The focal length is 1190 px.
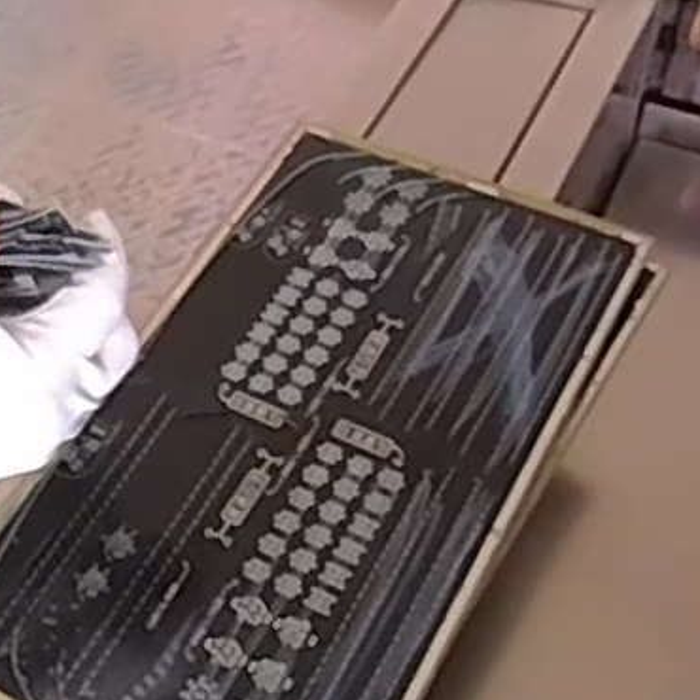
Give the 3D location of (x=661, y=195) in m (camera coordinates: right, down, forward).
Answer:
(0.228, -0.113, 0.882)

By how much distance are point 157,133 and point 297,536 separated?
173.1 centimetres

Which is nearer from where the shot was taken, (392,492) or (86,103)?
(392,492)

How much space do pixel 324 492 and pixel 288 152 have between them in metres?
0.213

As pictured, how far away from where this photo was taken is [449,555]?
0.492 meters

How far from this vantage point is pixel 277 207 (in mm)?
617

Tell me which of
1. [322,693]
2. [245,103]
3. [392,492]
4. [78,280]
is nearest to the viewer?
[78,280]

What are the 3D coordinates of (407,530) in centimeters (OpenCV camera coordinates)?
(2.4, 7.6, 50.0)

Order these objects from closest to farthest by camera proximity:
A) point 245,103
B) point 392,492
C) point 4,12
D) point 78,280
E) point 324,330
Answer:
point 78,280, point 392,492, point 324,330, point 245,103, point 4,12

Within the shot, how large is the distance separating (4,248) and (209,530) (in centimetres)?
15.6

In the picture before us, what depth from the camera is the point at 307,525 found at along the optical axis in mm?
502

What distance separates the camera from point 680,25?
76.2 centimetres

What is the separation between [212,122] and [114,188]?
0.210 metres

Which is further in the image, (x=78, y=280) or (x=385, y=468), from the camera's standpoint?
(x=385, y=468)

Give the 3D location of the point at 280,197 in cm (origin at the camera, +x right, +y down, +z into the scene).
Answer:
(-3.6, -7.9, 62.1)

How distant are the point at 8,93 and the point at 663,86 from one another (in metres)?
1.687

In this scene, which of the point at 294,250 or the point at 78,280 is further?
the point at 294,250

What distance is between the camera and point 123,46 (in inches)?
88.86

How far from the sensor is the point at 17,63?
2268mm

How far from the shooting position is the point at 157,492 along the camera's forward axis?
51.6 cm

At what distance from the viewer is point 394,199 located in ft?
2.011

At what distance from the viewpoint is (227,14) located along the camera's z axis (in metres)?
2.265

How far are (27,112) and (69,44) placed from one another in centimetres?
17.1
